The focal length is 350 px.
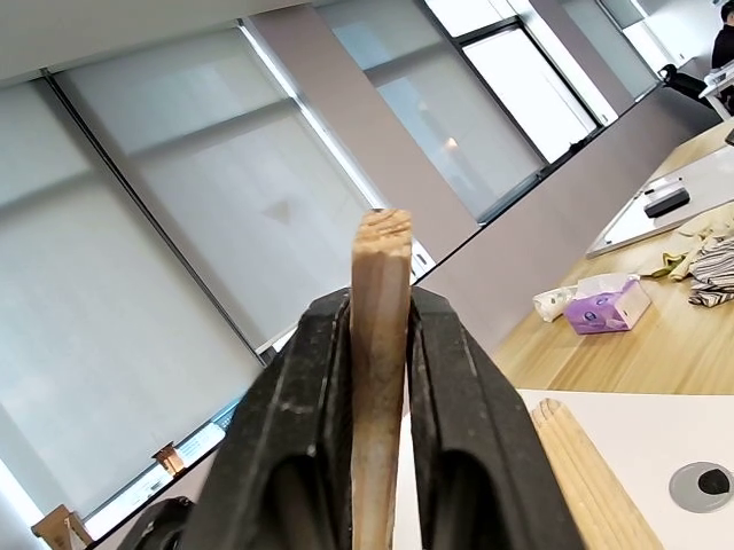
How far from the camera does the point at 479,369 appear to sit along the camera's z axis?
0.06 metres

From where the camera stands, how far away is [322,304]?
3.30 inches

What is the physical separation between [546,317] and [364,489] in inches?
37.43

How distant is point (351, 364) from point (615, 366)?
0.70m

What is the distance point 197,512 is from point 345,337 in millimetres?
41

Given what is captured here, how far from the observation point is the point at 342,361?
7.1 cm

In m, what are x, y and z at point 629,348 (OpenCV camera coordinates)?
(0.460, 0.112, 0.628)

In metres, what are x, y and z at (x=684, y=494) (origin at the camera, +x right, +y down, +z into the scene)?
(0.310, 0.208, 0.342)

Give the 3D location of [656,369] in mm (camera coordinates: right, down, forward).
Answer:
(442, 130, 544)

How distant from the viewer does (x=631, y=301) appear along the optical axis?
0.69 m

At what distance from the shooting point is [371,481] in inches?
3.69

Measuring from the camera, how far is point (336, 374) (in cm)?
6.6

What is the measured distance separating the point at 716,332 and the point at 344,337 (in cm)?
68.9

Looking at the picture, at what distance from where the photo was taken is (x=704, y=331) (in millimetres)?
538

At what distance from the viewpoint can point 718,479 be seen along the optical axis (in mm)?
330

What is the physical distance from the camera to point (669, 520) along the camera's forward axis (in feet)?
1.08

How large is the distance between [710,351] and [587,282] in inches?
12.28

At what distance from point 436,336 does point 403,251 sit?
19 millimetres

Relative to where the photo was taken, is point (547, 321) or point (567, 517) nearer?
point (567, 517)
